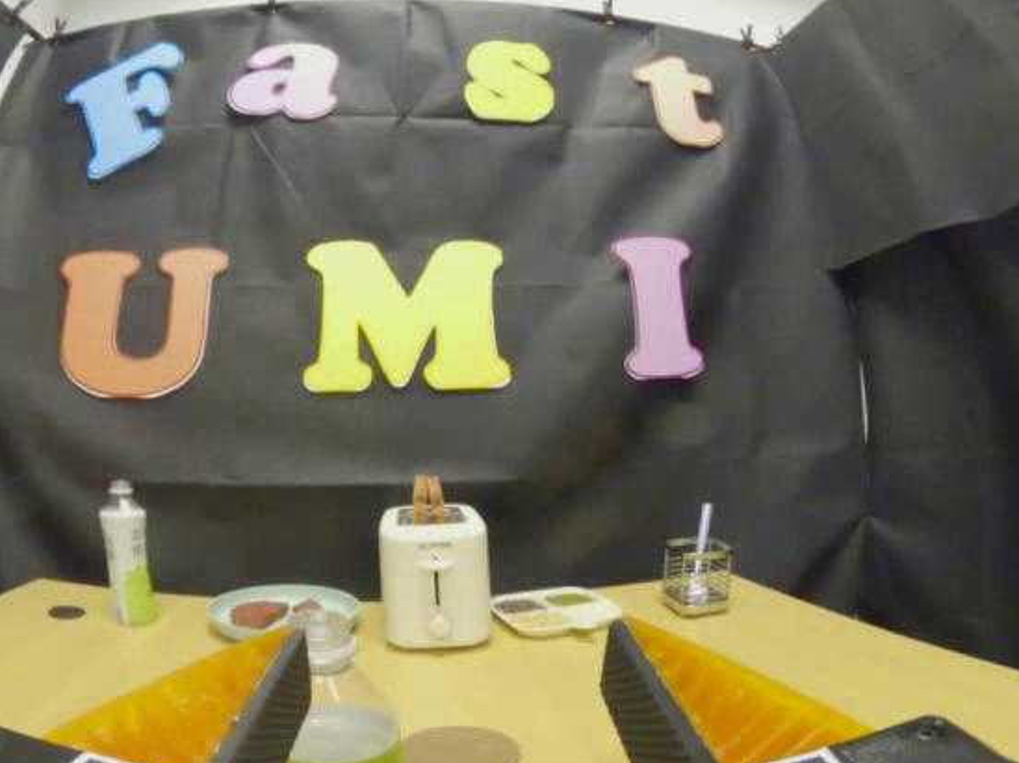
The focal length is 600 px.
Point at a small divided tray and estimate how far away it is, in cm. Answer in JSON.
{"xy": [555, 611], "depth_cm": 69.3}
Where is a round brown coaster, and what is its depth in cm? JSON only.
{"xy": [461, 754], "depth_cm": 36.5}
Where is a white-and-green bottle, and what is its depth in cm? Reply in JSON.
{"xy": [127, 556], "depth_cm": 60.5}
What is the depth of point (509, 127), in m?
1.026
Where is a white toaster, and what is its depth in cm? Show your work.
Position in the image: (435, 574)
Edges: (382, 579), (488, 572)
Apparent size = √((488 - 382)² + (579 - 572)²) = 106 px
Physical size ≈ 11.6 cm
Depth = focal length · physical size / apparent size = 600 · 11.6 / 106 = 65.7 cm
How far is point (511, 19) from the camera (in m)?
1.054
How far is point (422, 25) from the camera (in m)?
1.017
